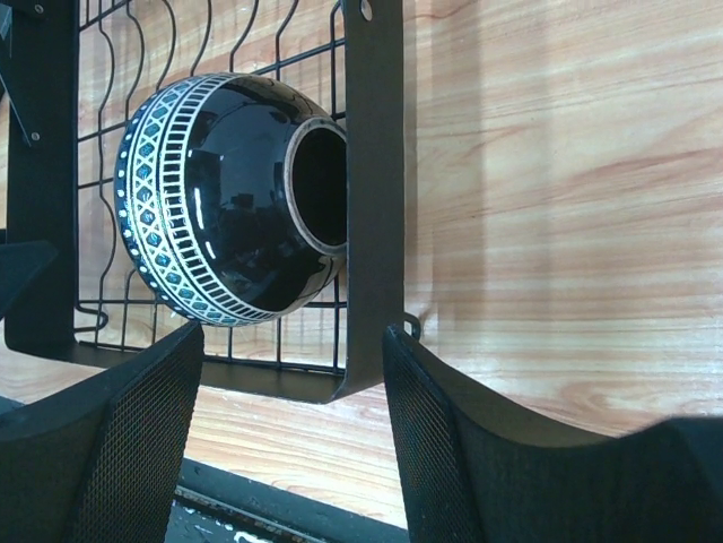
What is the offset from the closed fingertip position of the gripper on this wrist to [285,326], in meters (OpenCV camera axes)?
(-0.023, 0.014, 0.135)

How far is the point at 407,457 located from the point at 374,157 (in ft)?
0.393

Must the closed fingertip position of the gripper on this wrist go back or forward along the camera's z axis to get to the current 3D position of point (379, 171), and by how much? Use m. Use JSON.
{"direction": "forward", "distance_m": 0.049}

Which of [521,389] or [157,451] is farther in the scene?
[521,389]

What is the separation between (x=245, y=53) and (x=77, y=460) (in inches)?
11.39

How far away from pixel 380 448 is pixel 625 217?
6.02 inches

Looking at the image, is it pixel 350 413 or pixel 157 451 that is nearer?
pixel 157 451

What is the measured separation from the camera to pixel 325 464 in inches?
10.51

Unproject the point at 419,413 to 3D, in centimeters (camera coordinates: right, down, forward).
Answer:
(1.1, 2.8, 9.9)

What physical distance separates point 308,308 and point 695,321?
0.568 ft

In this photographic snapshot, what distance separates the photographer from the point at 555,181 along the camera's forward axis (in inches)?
8.23

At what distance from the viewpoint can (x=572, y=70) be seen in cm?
20.6

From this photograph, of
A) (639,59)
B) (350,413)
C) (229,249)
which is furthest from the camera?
(350,413)

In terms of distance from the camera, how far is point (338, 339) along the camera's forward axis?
262 millimetres

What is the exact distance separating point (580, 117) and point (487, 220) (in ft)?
0.177

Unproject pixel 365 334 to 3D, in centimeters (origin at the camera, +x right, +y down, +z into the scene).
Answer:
(0.1, 2.4, 19.0)

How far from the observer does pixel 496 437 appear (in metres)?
0.065

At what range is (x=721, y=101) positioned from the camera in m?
0.182

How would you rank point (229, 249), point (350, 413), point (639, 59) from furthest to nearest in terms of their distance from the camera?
point (350, 413)
point (639, 59)
point (229, 249)

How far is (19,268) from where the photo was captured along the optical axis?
30.2 cm

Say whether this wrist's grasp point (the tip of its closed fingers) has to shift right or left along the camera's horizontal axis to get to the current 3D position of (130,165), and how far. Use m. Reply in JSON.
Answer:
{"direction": "left", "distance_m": 0.061}

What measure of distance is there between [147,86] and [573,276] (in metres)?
0.323

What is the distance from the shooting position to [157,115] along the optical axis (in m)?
0.166

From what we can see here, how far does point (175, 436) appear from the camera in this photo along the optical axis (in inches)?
4.48

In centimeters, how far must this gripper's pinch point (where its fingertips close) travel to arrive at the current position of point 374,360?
5.9

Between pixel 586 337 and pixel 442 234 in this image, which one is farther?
pixel 442 234

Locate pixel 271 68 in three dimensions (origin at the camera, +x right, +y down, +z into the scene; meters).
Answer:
(-0.054, -0.122, 0.288)
